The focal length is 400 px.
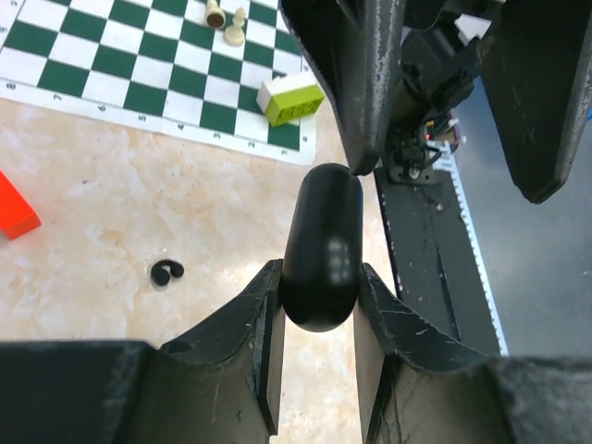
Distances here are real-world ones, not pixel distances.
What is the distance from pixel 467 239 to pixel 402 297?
131 millimetres

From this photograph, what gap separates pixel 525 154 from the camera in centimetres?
11.7

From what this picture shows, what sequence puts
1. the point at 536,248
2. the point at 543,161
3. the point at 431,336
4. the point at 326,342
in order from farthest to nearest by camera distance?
the point at 536,248 > the point at 326,342 > the point at 543,161 > the point at 431,336

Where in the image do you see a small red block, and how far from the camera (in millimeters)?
(1, 201), 311 millimeters

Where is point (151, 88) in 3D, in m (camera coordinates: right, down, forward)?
(-0.151, -0.139, 0.424)

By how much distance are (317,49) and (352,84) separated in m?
0.034

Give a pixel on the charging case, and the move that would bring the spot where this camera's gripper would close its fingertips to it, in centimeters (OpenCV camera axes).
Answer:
(320,250), offset (-0.1, -1.1, -3.4)

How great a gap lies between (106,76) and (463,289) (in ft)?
1.469

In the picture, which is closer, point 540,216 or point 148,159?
point 148,159

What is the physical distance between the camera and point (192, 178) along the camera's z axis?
399mm

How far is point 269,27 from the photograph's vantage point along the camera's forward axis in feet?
1.715

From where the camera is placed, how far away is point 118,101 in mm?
405

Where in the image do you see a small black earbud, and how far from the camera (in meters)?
(166,271), 0.348 meters

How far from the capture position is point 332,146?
1.561 ft

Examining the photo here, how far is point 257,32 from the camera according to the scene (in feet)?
1.675

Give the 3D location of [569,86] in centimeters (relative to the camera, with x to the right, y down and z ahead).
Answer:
(7.4, -3.7, 10.3)

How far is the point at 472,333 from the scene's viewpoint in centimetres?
43.0

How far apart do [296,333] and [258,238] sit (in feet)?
0.323

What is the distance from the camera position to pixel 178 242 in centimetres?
36.9

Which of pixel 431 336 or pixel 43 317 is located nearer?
pixel 431 336
